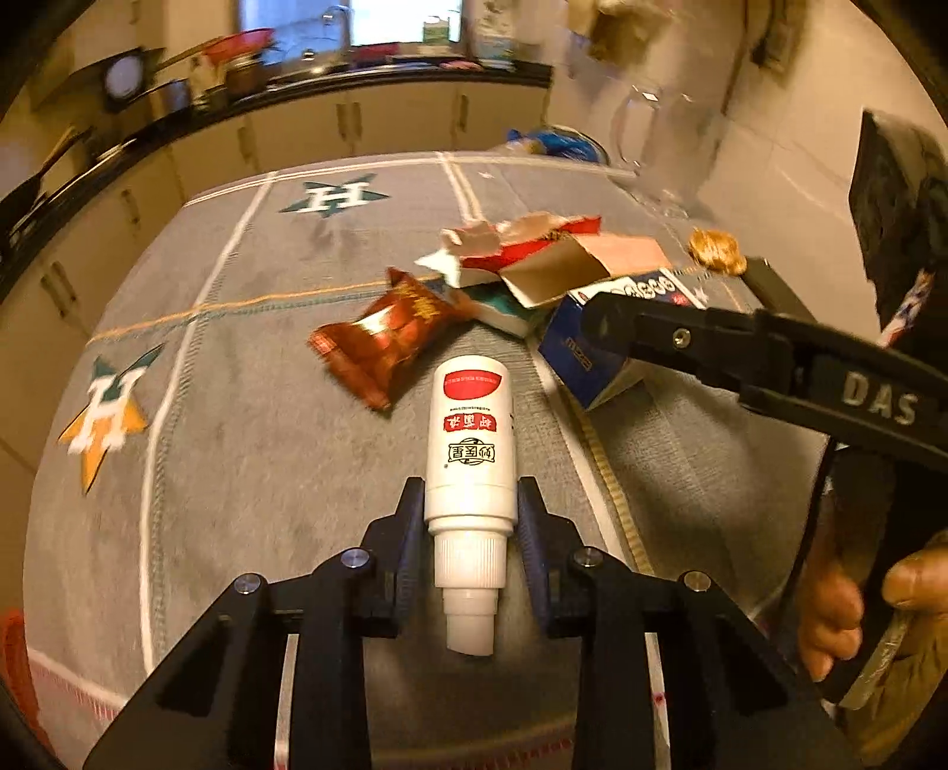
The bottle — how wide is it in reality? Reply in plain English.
Somewhere near 0.027 m.

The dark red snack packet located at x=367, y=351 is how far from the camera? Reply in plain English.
It's 0.154 m away.

